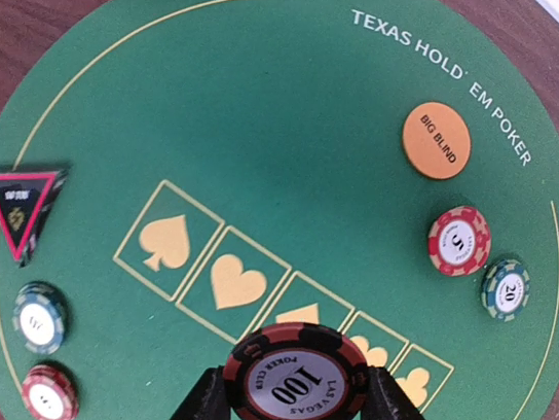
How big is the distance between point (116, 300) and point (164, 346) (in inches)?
1.54

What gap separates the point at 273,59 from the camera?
0.194 metres

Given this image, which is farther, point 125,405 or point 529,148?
point 529,148

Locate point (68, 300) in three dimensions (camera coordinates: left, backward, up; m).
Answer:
(0.130, -0.183, -0.056)

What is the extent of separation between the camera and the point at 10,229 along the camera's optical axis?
0.562 ft

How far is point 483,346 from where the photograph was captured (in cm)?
20.4

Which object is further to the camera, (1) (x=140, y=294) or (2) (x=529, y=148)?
(2) (x=529, y=148)

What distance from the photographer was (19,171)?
0.595 feet

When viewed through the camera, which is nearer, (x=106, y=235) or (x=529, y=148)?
(x=106, y=235)

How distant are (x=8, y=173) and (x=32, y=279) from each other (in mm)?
70

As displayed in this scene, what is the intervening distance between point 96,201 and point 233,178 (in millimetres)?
84

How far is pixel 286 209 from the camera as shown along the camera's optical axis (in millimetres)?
194

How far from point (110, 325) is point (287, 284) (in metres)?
0.110

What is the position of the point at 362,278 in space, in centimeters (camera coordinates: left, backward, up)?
(-4.8, -19.7, -4.0)

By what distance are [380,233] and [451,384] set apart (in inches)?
4.89

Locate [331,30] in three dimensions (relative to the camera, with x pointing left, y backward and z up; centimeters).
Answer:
(-3.2, -19.7, 11.2)

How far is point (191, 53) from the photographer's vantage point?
0.626ft

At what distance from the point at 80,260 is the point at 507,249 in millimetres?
278

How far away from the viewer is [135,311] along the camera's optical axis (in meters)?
0.187

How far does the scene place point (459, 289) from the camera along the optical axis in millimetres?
202

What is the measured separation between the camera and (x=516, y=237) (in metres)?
0.207
